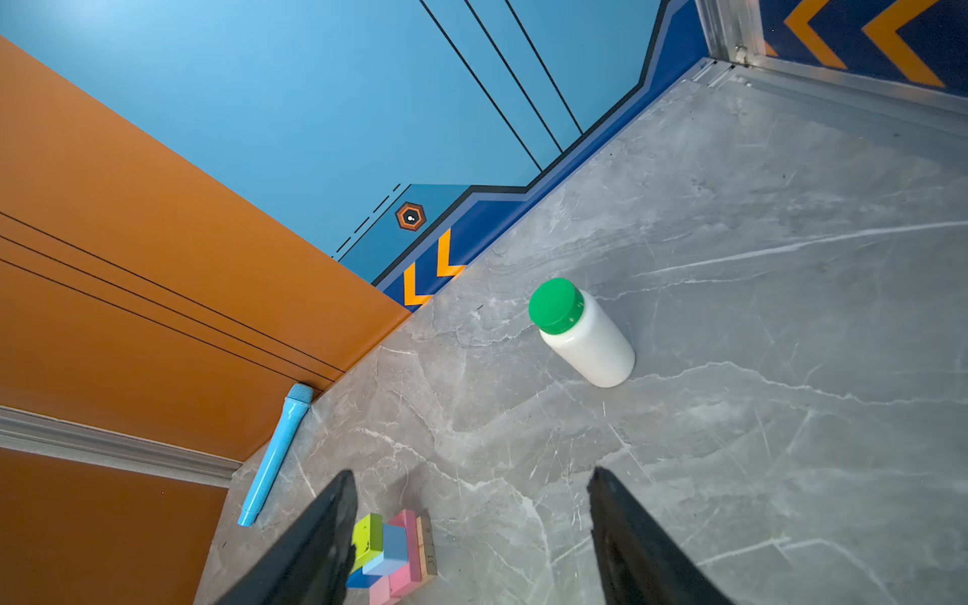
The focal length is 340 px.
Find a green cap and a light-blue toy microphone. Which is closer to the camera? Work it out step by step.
Green cap: at (556, 307), depth ≈ 25.0 cm
Light-blue toy microphone: at (300, 394), depth ≈ 66.8 cm
Depths: 25.0 < 66.8
Closer to the camera: green cap
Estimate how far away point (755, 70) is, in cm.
38.2
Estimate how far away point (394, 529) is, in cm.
33.1
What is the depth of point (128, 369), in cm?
59.4
